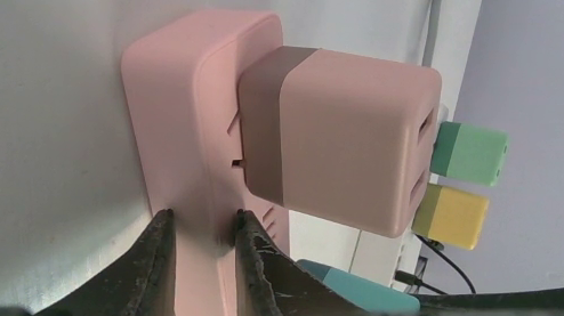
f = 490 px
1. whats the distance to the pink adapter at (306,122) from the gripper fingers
Around 47 mm to the pink adapter at (306,122).
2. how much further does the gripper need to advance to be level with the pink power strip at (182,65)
Roughly 11 mm.
